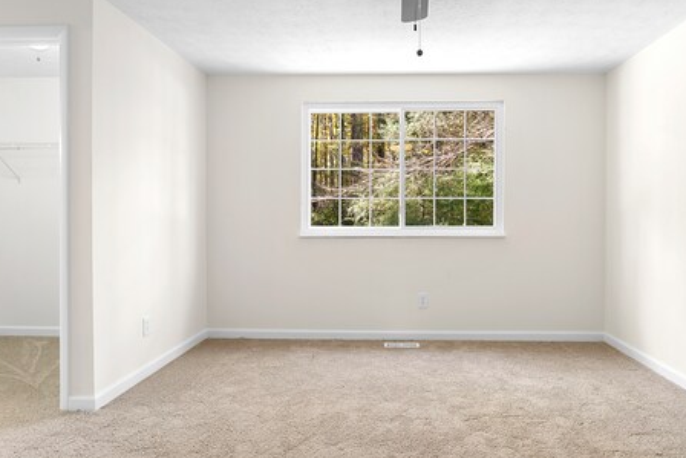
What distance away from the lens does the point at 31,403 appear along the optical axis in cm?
354

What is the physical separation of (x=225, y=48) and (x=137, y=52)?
703 mm

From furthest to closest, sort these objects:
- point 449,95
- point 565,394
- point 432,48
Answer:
point 449,95
point 432,48
point 565,394

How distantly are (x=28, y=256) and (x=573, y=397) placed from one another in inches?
193

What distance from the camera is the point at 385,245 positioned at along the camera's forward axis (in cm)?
517

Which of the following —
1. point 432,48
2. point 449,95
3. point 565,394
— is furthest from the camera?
point 449,95

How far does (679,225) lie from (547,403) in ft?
5.04

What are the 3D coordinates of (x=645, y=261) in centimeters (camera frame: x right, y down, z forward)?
(231, 25, 421)

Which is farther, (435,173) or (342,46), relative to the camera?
(435,173)

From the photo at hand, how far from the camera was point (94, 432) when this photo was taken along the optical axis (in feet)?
9.94

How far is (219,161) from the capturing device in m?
5.30

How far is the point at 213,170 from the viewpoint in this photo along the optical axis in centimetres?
530

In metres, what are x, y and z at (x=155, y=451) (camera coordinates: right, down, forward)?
(-0.88, 1.04, 2.77)

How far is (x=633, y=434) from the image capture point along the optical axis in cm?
283

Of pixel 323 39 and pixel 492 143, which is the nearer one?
pixel 323 39

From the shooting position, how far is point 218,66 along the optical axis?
495cm

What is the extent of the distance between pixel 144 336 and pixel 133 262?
541 millimetres

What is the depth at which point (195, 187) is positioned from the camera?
5046mm

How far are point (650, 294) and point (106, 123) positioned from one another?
3925mm

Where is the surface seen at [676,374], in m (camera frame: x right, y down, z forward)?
(2.22, 0.97, 3.67)

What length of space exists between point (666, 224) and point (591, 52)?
144 cm

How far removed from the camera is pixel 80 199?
340cm
